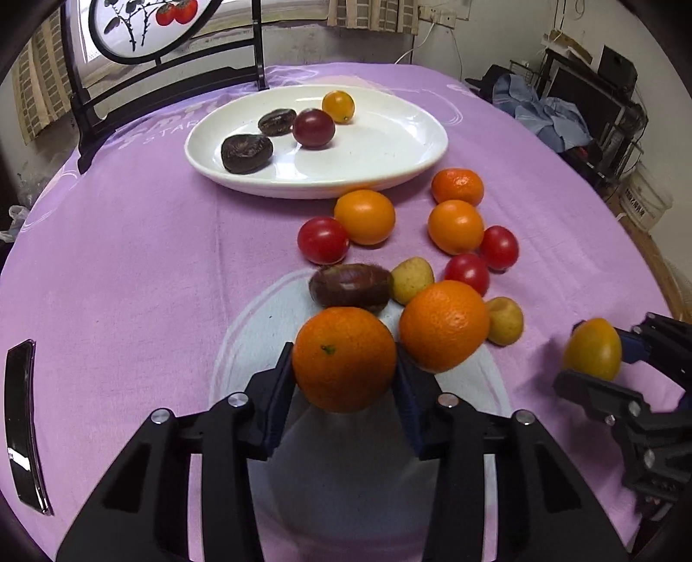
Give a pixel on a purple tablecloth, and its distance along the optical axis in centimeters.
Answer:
(130,260), 15.6 centimeters

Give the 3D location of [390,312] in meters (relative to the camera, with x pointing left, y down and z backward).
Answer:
(-0.027, 0.016, -0.146)

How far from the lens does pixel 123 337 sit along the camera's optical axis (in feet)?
0.410

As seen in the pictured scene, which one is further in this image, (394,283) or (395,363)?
(394,283)

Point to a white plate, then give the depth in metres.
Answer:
[389,130], 0.258 metres

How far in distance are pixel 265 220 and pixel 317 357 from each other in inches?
4.69

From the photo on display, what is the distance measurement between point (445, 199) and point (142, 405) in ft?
0.808

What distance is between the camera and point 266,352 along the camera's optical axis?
131mm

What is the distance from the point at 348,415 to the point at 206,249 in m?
0.137

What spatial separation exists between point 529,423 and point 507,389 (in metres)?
0.075

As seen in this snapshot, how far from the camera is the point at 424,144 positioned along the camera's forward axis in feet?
0.750

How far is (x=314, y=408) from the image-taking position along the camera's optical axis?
11.7cm

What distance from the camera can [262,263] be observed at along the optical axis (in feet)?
0.524

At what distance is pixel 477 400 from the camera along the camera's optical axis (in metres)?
0.119

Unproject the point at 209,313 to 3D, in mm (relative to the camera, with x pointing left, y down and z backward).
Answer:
(76, 17, -140)

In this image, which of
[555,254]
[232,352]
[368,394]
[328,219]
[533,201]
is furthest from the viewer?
[533,201]

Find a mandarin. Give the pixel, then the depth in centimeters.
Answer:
[345, 359], 9.4 centimeters

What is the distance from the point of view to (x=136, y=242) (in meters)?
0.165

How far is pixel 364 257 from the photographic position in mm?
167

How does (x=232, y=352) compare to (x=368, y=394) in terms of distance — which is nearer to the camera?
(x=368, y=394)
